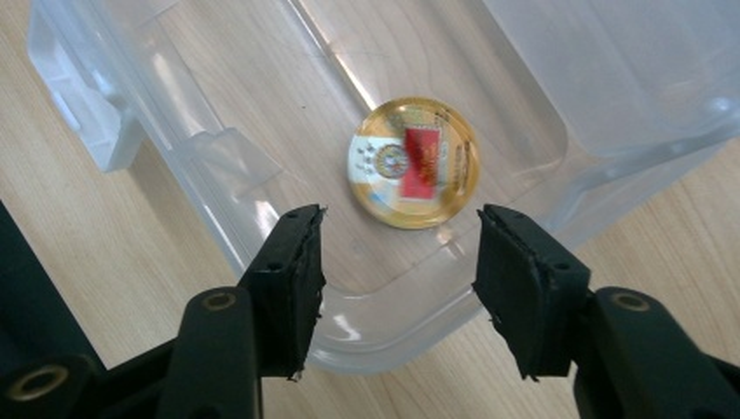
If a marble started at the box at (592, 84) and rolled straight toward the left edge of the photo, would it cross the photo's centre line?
yes
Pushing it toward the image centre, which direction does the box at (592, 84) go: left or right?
left
